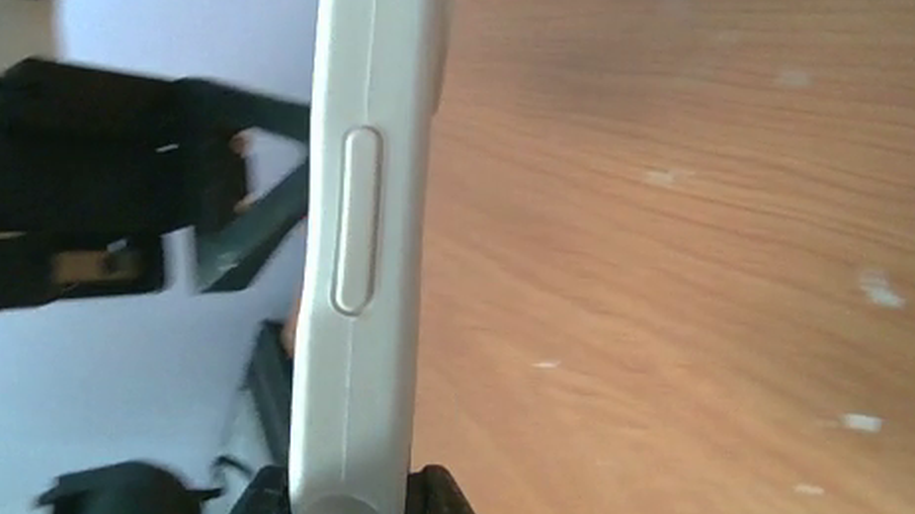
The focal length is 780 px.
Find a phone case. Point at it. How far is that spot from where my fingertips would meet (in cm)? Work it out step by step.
Where the fingertips would meet: pixel (355, 495), depth ≈ 9.6 cm
Phone case: pixel (374, 157), depth ≈ 7.1 cm
Ahead = object depth − fingertip depth = 7.1 − 9.6 = -2.5 cm
Right of the fingertips ≈ 0.1 cm
Down from the fingertips ≈ -3.9 cm
Straight-line distance = √(ahead² + right² + down²) = √((-2.5)² + 0.1² + (-3.9)²) = 4.6 cm
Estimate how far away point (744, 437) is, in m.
0.21
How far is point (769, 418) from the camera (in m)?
0.20
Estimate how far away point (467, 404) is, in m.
0.35
